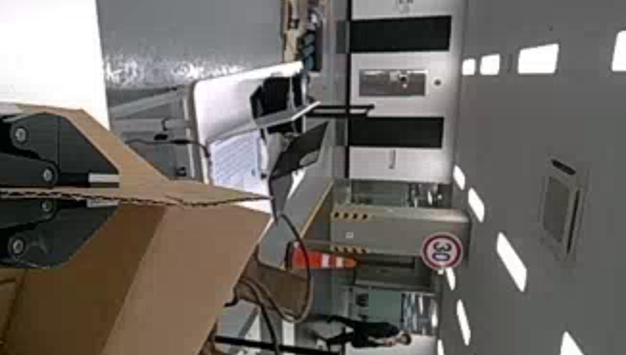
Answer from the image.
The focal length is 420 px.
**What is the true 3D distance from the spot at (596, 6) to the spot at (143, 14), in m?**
3.45m

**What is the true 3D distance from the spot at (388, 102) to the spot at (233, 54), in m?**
7.08m

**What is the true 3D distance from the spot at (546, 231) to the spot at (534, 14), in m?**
2.44m

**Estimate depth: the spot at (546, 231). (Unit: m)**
4.14m

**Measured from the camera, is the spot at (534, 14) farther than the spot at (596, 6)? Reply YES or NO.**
YES

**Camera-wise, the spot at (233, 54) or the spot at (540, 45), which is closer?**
the spot at (233, 54)

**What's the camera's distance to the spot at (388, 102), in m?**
9.82m

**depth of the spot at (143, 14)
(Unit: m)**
2.12m

